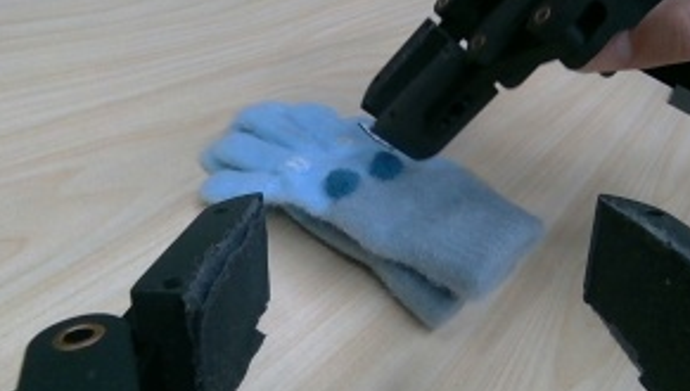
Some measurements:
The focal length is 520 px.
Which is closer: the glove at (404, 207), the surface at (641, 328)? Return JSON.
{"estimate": "surface at (641, 328)"}

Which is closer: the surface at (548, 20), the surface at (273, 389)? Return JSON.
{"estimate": "surface at (548, 20)"}

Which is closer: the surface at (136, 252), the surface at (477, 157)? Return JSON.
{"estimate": "surface at (136, 252)"}

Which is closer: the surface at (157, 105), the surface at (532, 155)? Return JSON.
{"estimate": "surface at (157, 105)"}

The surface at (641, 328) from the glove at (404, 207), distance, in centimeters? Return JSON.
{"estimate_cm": 12.0}

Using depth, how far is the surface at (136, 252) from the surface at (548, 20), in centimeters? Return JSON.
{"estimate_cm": 15.1}

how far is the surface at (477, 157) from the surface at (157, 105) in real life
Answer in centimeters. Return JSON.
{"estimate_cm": 16.3}

